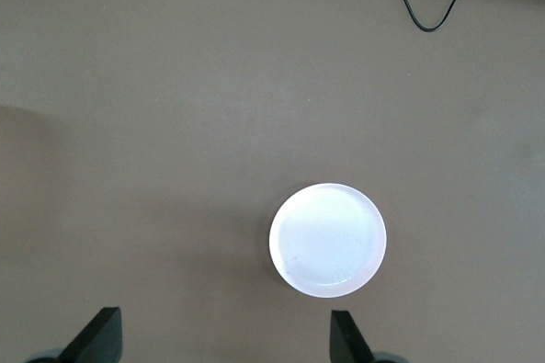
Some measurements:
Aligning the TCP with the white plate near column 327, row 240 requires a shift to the right.
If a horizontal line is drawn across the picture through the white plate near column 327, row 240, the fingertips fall below it.
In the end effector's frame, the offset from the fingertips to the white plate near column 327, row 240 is 136 mm right, 72 mm down and 408 mm forward.
